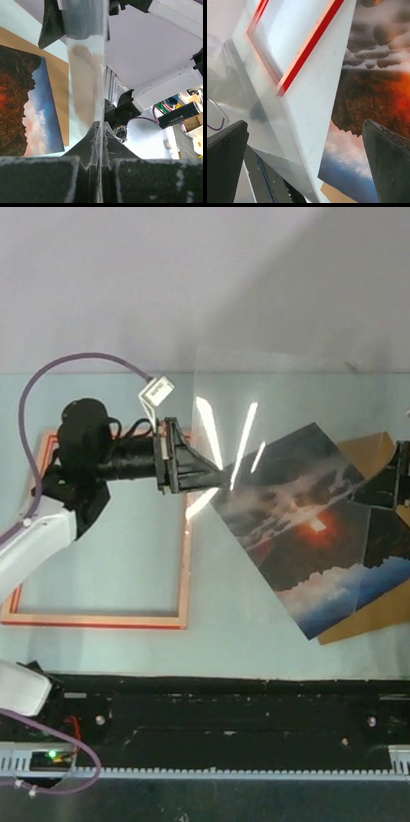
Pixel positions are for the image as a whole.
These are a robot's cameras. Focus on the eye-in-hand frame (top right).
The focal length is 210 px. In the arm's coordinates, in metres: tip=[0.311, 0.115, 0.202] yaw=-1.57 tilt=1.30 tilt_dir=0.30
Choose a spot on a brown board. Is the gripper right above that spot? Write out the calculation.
Brown board: at (345, 202)
Where the gripper would land: (405, 140)
Gap right in the image ~ -0.107 m
Gap up in the image ~ -0.090 m
Image right, in the arm's axes = (cos(yaw), sin(yaw)) = (cos(-1.57), sin(-1.57)) = (0.001, -1.000)
Image up, in the arm's axes = (-sin(yaw), cos(yaw)) = (1.000, 0.001)
Move = gap right * image right + gap up * image up = -0.107 * (0.001, -1.000) + (-0.090) * (1.000, 0.001) = (-0.090, 0.107) m
Target = tip + move = (0.311, 0.115) + (-0.090, 0.107) = (0.221, 0.222) m
Distance to move = sqrt((-0.090)**2 + 0.107**2) = 0.140 m
Lined up (within 0.02 m)? 0.140 >= 0.02, so no
